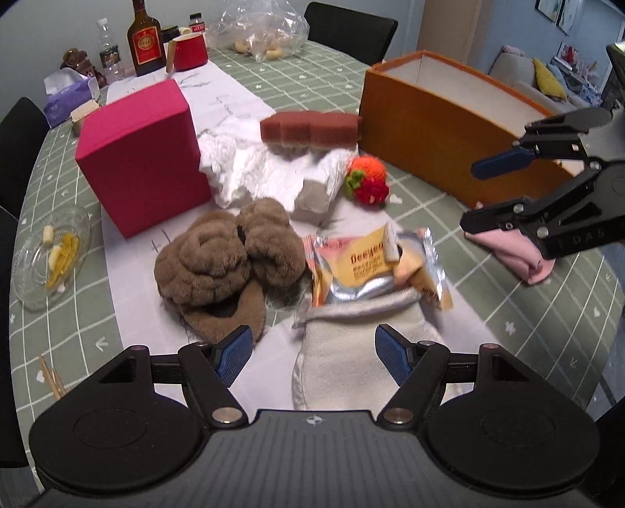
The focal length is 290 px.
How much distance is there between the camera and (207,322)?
216 millimetres

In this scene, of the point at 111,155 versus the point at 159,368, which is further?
the point at 111,155

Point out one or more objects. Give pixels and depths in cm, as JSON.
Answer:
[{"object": "brown sponge", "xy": [310, 129], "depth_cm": 31.5}, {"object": "orange box", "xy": [438, 129], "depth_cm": 28.1}, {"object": "table", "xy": [504, 312], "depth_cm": 24.6}, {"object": "grey cloth pouch", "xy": [359, 352], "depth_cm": 20.4}]

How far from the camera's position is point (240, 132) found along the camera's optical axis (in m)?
0.382

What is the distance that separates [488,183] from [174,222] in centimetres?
35.7

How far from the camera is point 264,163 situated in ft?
1.099

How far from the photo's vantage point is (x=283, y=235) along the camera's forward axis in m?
0.221

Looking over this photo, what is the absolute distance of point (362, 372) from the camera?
0.675 feet

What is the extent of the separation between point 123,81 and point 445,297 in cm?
93.1

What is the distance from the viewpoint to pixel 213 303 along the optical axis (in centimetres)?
23.1

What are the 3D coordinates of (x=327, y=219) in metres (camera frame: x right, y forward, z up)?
(0.014, 0.302, 0.043)

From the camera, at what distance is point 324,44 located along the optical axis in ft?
2.378

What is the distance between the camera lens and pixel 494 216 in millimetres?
157

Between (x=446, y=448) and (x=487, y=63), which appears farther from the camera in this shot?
(x=487, y=63)

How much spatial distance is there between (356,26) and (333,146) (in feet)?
1.983

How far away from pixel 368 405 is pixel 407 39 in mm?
1699

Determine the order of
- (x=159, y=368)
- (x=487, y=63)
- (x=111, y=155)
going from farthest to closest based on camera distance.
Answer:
(x=487, y=63), (x=111, y=155), (x=159, y=368)

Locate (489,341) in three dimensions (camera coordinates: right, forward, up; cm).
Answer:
(16.4, 22.9, -7.5)
